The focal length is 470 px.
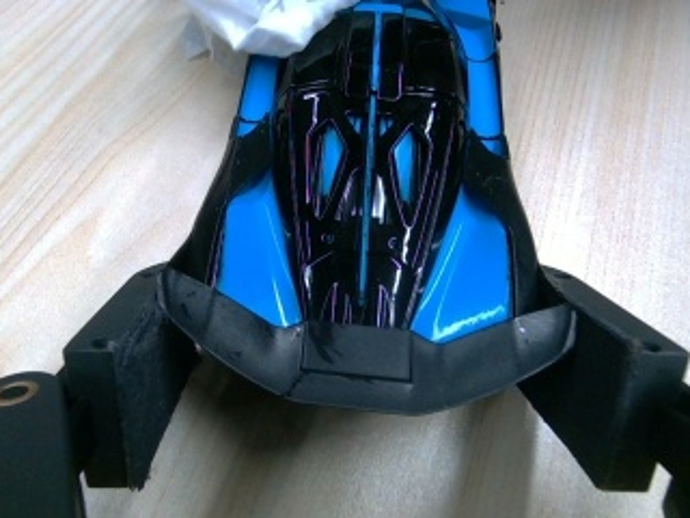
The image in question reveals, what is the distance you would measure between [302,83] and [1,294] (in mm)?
90

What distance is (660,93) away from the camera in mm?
150

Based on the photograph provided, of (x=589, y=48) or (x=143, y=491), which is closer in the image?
(x=143, y=491)

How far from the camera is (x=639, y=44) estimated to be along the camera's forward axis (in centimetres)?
16.0

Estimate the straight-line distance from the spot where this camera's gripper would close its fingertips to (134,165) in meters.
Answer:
0.071

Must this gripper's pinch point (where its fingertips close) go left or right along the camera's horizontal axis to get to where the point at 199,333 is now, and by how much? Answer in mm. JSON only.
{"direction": "left", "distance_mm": 23}

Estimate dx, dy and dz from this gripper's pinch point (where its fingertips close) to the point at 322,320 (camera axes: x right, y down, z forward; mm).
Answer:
(-4, 2, -43)

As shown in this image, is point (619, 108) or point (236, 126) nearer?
point (236, 126)

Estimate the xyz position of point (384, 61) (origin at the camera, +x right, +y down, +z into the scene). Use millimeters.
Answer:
(7, -38, 91)

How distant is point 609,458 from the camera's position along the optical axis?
7.0cm

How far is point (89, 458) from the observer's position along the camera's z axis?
6.4 cm

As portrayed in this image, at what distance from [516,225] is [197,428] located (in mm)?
75

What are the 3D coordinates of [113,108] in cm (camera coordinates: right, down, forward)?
(-7.2, -4.6, 13.9)

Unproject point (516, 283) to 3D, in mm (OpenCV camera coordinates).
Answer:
(27, 4, 78)

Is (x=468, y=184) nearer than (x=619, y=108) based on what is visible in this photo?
Yes

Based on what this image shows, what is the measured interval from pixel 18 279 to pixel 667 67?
19.9cm

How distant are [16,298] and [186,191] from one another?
5.0cm

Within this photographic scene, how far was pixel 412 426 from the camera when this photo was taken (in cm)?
10.1

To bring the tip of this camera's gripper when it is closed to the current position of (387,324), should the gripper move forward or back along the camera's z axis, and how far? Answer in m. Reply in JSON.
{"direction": "back", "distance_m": 0.042}

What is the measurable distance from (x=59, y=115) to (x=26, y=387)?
109 millimetres

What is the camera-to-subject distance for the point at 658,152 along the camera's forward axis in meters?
0.139

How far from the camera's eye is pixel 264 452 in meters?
0.096

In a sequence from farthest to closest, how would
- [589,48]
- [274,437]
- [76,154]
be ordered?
[589,48]
[76,154]
[274,437]

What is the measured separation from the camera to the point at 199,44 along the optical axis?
0.504ft

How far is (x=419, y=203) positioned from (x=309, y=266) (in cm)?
2.2

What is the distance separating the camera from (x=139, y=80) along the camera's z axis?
14.5 cm

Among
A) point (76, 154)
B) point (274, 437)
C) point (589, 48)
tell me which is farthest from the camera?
point (589, 48)
